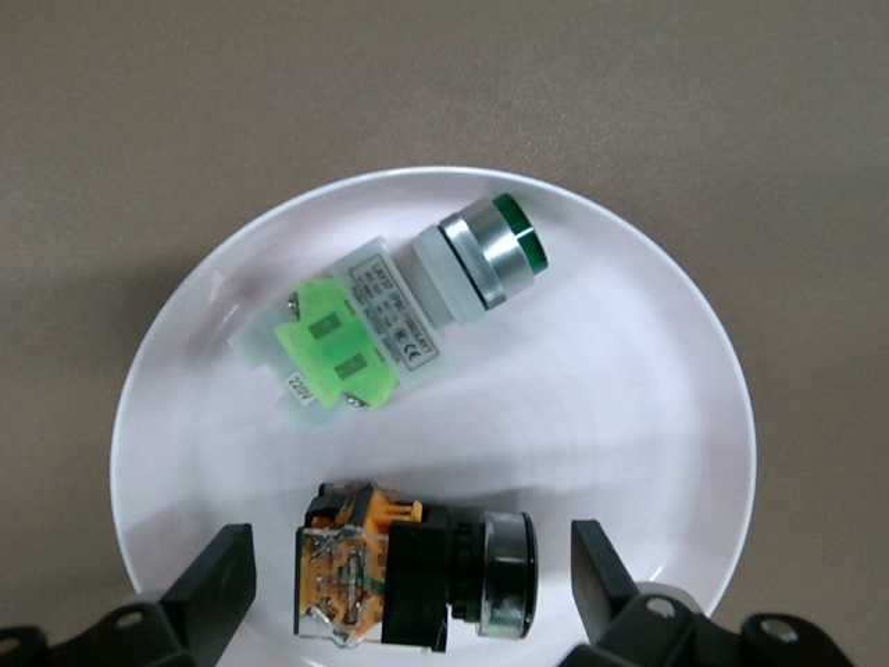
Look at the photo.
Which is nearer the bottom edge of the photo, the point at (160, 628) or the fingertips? The point at (160, 628)
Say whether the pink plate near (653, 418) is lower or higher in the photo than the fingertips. Higher
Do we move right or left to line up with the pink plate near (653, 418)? Right
